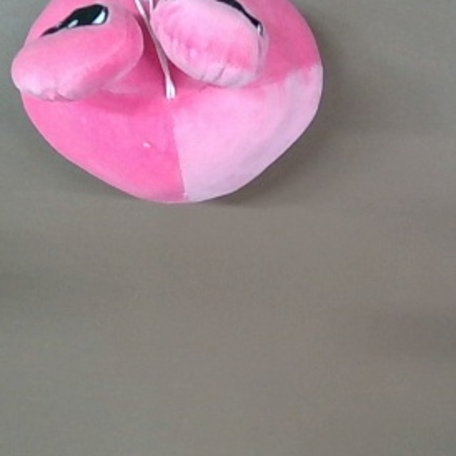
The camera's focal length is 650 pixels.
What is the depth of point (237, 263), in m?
0.514
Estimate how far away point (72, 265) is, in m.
0.515
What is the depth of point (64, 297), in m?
0.523
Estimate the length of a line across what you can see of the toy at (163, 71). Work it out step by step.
Physical span: about 15.9 cm
Edges: (45, 9), (293, 140)
Span in the image = sqrt((293 - 45)^2 + (140 - 9)^2) = 280 px
